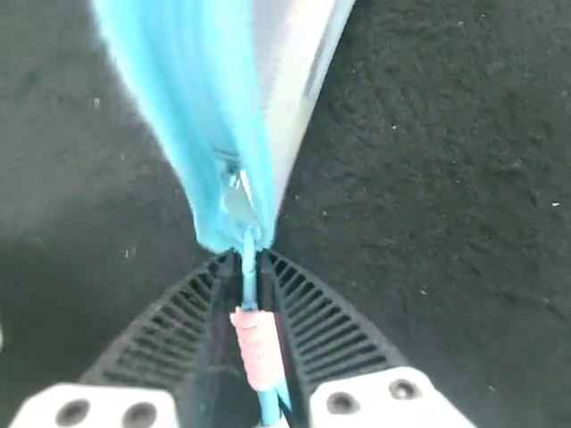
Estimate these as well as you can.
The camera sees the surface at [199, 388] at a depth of 0.088 m.
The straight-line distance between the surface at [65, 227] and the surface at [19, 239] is 0.018 m.
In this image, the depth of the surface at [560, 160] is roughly 0.200 m.
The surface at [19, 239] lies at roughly 0.163 m from the camera.
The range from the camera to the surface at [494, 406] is 0.163 m.
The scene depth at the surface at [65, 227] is 0.167 m.
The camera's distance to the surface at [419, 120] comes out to 0.200 m.
